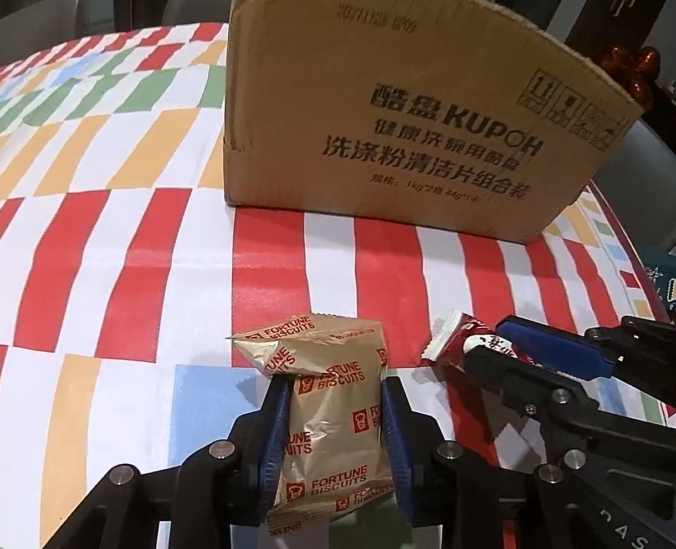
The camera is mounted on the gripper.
### Range to the spot at (295, 426)?
I'd say 3.8 in.

### Range to the spot at (239, 75)?
I'd say 5.1 in.

### Range to the spot at (157, 44)?
I'd say 14.2 in.

### Range to the spot at (382, 455)?
I'd say 4.1 in.

### Range to the spot at (232, 233)?
I'd say 7.6 in.

### Range to the spot at (339, 311)?
I'd say 7.0 in.

### Compute the depth of the spot at (455, 409) in camera coordinates.
Roughly 6.3 in from the viewpoint.

### Roughly how far is the spot at (157, 44) from the spot at (455, 409) in the actual scene?
Just about 22.1 in.

